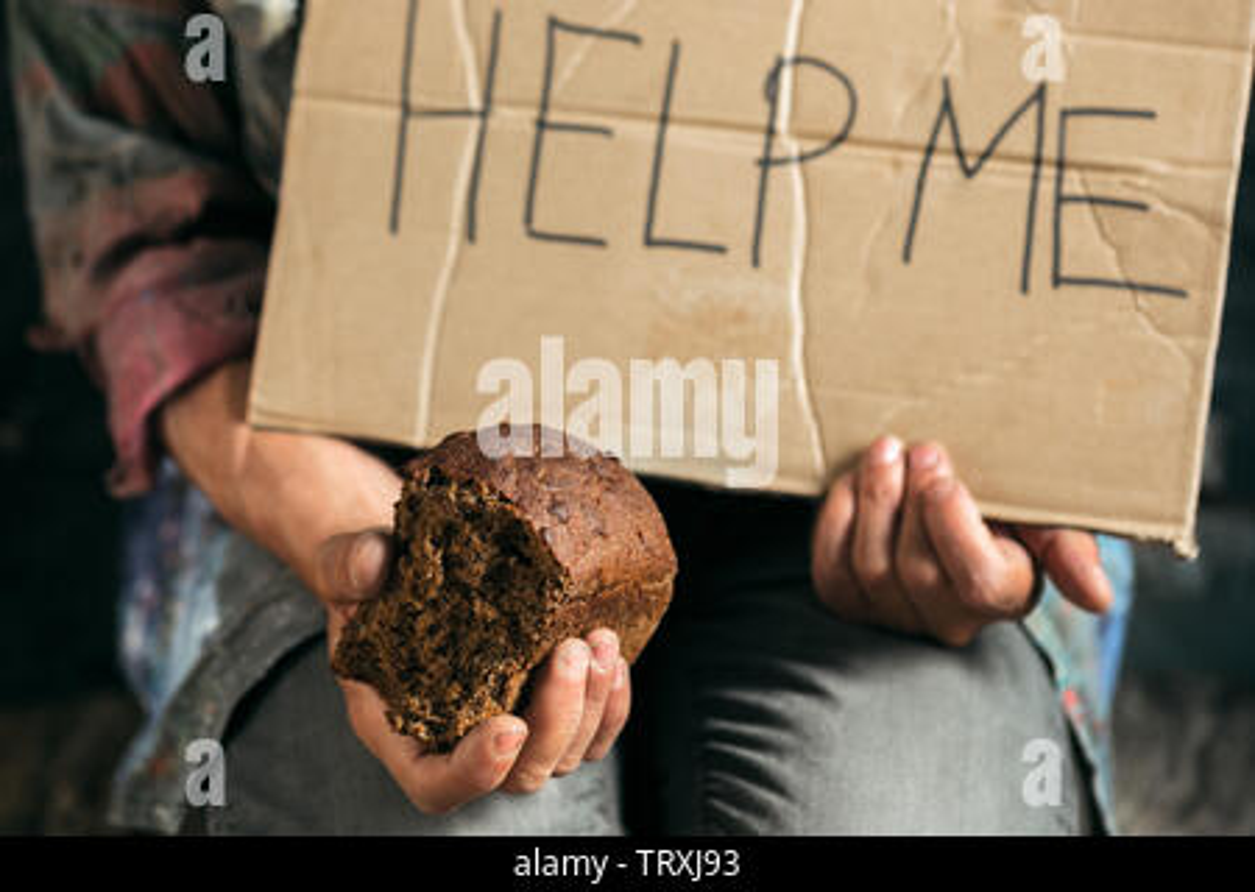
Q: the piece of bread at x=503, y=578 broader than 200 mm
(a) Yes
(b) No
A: (b)
